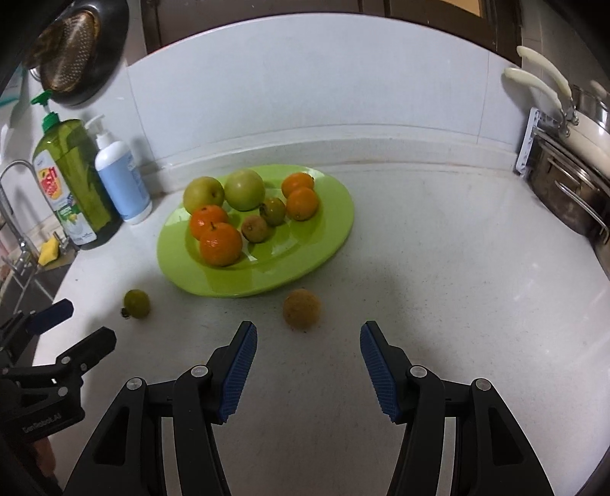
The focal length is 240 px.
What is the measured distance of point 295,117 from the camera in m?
0.302

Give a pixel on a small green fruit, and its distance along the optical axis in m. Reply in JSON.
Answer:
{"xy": [136, 302], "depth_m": 0.172}

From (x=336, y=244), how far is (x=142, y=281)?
0.216 metres

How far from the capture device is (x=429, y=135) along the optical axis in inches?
12.54

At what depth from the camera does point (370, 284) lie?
0.636ft

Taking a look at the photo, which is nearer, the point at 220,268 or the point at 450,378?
the point at 450,378

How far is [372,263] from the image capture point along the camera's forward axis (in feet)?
0.687

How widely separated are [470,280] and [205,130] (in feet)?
1.312

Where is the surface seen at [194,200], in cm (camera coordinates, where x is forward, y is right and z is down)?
(23.8, -12.9, -7.1)

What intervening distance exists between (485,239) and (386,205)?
132mm

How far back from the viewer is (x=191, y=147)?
0.314m

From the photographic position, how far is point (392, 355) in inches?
3.26

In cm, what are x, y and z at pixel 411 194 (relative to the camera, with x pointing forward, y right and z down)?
(28.4, 13.8, -9.1)

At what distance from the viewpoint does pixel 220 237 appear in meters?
0.194

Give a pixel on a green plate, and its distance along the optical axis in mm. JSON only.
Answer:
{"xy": [336, 225], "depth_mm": 222}

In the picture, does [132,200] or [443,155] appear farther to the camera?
[443,155]

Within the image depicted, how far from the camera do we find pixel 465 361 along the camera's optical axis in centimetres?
13.7

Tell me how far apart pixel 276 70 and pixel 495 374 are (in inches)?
16.48

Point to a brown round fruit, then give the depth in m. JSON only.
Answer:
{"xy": [301, 308], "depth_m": 0.159}

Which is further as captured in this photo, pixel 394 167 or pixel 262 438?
pixel 394 167
